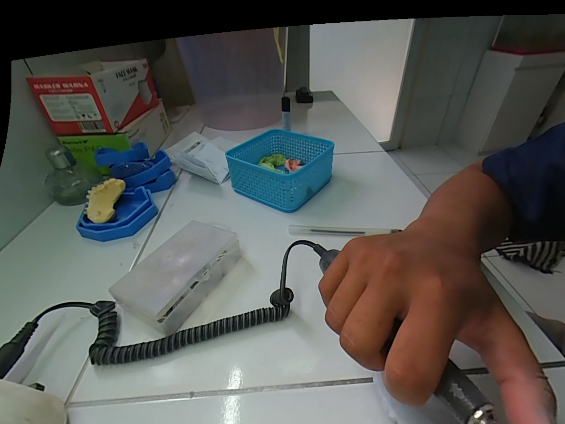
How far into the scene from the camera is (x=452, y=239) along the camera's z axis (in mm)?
193

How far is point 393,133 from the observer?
7.255ft

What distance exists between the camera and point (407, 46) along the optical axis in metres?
1.902

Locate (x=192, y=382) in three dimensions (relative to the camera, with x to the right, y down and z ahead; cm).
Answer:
(-7.3, 13.8, 21.5)

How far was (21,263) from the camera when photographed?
1.885 feet

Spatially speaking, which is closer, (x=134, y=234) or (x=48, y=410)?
(x=48, y=410)

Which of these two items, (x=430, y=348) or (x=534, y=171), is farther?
(x=534, y=171)

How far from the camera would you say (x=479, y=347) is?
0.473 ft

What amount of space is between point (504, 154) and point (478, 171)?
0.030 meters

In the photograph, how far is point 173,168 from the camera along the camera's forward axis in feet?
1.610

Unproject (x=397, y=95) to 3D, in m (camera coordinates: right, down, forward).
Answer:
(0.956, -0.962, 2.200)

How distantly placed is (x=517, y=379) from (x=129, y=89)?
23.32 inches

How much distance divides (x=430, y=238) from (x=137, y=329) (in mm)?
264

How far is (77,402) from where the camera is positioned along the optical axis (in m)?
0.209

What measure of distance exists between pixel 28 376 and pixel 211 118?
0.728 metres

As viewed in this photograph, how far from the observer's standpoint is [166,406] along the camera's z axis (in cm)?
20.4

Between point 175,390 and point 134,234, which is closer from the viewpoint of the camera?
point 175,390

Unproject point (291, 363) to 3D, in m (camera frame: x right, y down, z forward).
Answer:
(0.007, 0.127, 0.224)

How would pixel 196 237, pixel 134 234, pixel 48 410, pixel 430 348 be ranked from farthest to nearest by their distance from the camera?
pixel 134 234
pixel 196 237
pixel 48 410
pixel 430 348

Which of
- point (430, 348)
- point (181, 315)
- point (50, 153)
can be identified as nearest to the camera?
point (430, 348)

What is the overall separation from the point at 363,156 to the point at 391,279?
1.326 ft

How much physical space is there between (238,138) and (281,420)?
597 millimetres

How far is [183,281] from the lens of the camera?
0.837ft
